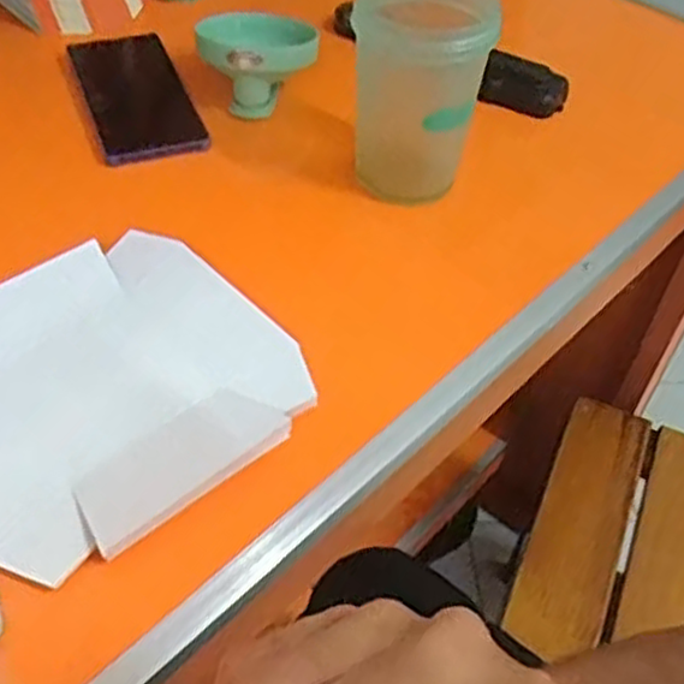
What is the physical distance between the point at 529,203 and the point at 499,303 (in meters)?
0.153

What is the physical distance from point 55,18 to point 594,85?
2.103ft

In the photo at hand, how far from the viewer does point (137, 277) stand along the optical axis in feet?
1.562

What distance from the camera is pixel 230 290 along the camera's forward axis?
0.467m

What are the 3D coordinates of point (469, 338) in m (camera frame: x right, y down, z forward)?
(0.160, -0.005, 1.020)

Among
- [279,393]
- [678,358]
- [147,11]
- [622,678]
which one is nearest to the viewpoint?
[622,678]

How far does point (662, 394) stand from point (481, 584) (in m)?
0.614

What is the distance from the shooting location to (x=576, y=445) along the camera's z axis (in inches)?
36.12

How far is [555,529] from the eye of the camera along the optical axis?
33.67 inches

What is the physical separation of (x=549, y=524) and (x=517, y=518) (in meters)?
0.538

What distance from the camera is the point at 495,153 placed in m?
0.839

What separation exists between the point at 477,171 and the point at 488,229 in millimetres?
83

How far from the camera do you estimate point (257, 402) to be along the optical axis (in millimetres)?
424

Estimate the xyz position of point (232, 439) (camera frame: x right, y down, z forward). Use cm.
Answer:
(-5.5, 4.9, 41.2)

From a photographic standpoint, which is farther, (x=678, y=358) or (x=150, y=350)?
(x=678, y=358)

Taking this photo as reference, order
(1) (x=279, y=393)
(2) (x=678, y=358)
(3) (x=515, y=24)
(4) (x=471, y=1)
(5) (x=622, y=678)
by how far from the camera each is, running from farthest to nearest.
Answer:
(2) (x=678, y=358)
(3) (x=515, y=24)
(4) (x=471, y=1)
(1) (x=279, y=393)
(5) (x=622, y=678)

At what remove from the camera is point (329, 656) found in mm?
211

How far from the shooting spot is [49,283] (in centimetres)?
47.1

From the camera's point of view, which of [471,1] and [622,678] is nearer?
[622,678]

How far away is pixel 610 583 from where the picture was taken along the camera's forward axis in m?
0.825

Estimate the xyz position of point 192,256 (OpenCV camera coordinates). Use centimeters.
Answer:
(-8.9, -5.1, 48.6)

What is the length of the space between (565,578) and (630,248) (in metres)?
0.406

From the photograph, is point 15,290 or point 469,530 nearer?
point 15,290
